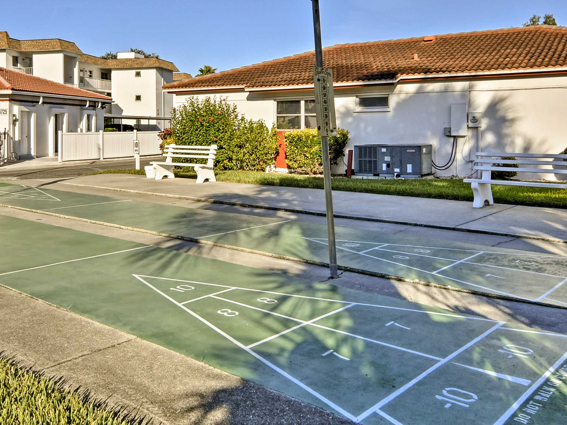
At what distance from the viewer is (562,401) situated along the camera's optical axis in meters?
4.08

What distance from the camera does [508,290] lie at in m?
6.63

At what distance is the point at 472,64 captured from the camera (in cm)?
1979

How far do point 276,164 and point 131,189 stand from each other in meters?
7.15

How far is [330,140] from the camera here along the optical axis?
20417 mm

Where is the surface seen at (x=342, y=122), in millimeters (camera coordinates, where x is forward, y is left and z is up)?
(21242, -2133, 3379)

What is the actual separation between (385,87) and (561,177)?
20.4ft

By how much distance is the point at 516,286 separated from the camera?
6.80 meters

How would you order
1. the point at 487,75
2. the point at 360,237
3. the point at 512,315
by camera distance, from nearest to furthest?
the point at 512,315
the point at 360,237
the point at 487,75

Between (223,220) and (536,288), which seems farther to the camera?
(223,220)

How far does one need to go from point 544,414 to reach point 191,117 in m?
18.1

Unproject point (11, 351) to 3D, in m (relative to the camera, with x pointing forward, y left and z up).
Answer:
(4.64, 2.21, -1.12)

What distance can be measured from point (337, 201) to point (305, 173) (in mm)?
7207

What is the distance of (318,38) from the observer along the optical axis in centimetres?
664

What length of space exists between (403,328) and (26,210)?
996 centimetres

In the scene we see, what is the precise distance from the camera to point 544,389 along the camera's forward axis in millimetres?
4244

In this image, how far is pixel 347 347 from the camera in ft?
16.2

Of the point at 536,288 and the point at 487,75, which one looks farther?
the point at 487,75

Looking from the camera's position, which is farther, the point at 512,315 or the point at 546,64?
the point at 546,64

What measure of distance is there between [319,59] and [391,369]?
3.72 m

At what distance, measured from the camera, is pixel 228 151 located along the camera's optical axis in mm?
20673

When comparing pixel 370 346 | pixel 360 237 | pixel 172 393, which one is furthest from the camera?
pixel 360 237

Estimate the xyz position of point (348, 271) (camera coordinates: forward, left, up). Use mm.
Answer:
(7471, -796, -713)
